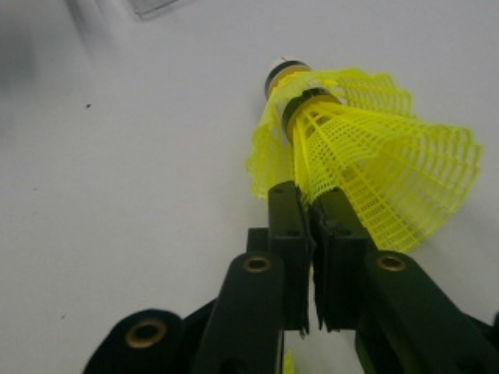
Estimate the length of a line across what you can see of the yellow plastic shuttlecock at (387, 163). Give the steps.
Physical size ≈ 8.9 cm
Edge pixels: (264, 111), (465, 196)
Size in pixels = √((465 - 264)² + (196 - 111)²) = 218 px
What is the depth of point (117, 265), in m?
0.145
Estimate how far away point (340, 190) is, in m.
0.097
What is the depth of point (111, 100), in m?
0.202
